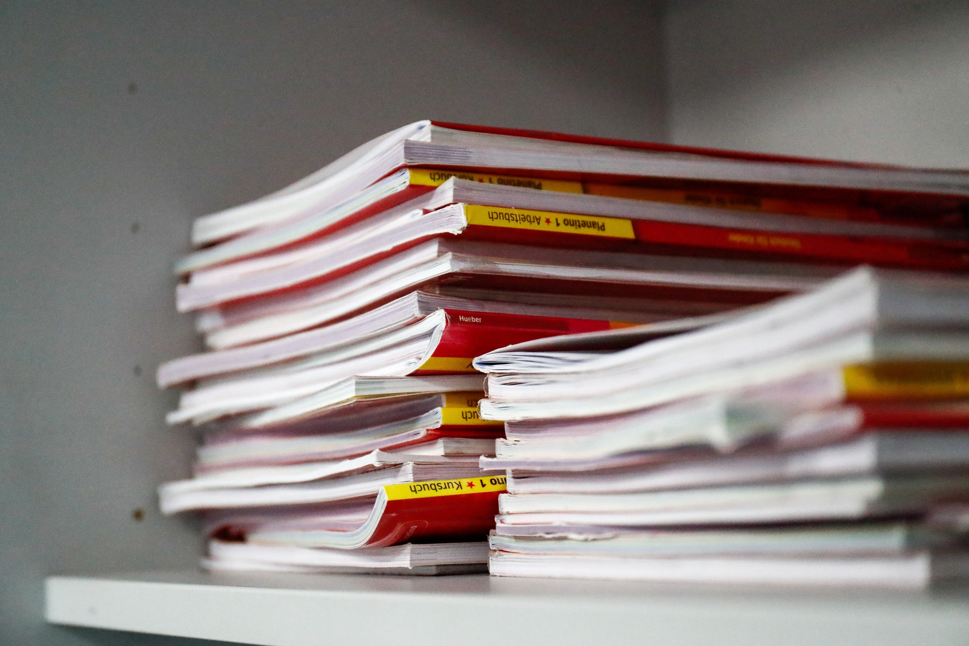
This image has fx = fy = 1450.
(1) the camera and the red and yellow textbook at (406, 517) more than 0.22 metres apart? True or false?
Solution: true
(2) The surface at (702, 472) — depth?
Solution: 0.423 metres
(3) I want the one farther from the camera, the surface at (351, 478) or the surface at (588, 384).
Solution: the surface at (351, 478)
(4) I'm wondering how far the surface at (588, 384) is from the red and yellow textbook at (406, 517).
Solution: 0.105 metres
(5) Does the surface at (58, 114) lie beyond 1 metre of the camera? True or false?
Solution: false
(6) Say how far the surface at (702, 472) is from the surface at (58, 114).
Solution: 0.363 metres
